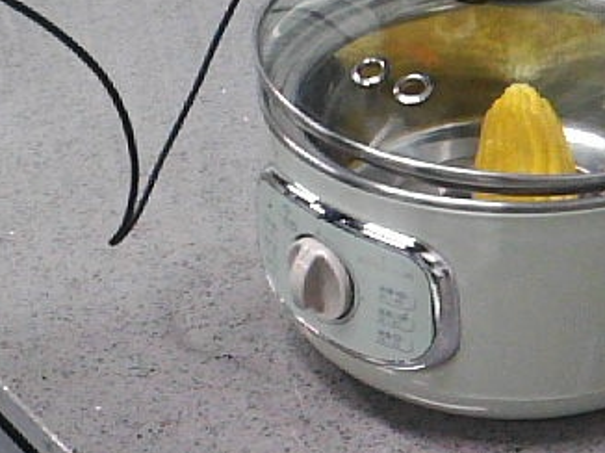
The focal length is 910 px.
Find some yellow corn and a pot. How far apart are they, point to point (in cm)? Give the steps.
Yellow corn: at (522, 130), depth ≈ 46.0 cm
Pot: at (552, 316), depth ≈ 36.8 cm
Offset in the image plane ≈ 9.6 cm
Depth offset = 46.0 - 36.8 = 9.2 cm
Distance = sqrt(offset in the image plane^2 + depth offset^2) = sqrt(9.6^2 + 9.2^2) = 13.3 cm
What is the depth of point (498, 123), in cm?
47.8
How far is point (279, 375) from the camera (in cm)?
47.8
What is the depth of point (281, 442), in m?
0.444
